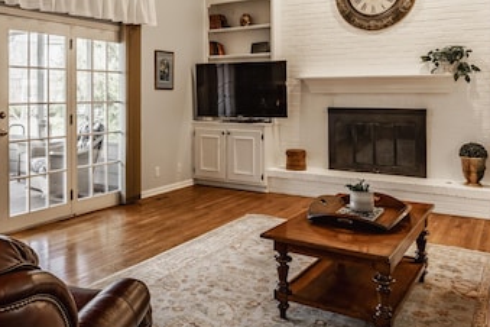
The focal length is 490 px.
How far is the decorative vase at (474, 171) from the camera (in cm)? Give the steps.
Opposite edges: (472, 157), (472, 186)
True span: about 30.6 cm
Span in pixels = 186 - 157 = 29 px
Depth = focal length * true span / span in pixels = 490 * 30.6 / 29 = 517.0 cm
